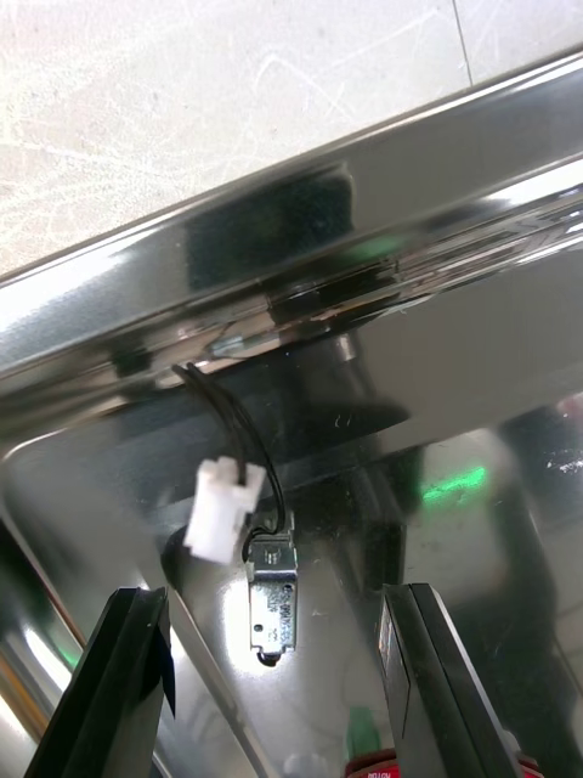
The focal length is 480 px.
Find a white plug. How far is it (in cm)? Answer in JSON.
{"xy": [219, 508], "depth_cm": 10.4}
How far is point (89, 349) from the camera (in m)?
0.07
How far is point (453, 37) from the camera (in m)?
0.08
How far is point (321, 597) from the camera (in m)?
0.11
